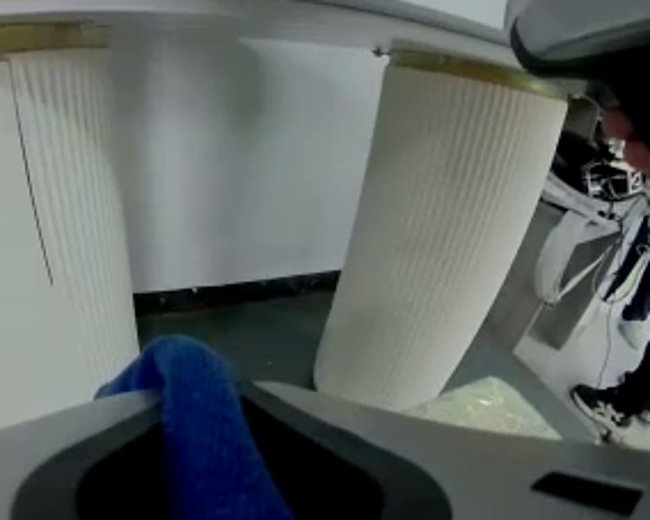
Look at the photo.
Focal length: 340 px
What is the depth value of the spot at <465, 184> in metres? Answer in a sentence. Its depth is about 0.470 meters.
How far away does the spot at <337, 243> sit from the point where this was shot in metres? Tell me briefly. Roughly 1.077 meters.
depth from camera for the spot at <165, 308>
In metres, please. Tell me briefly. Maybe 0.891 meters.
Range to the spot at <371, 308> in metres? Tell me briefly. 0.627 meters.
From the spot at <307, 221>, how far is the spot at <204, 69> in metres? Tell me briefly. Around 0.492 meters, point to point.
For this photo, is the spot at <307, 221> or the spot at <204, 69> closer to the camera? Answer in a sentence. The spot at <204, 69> is the nearer one.
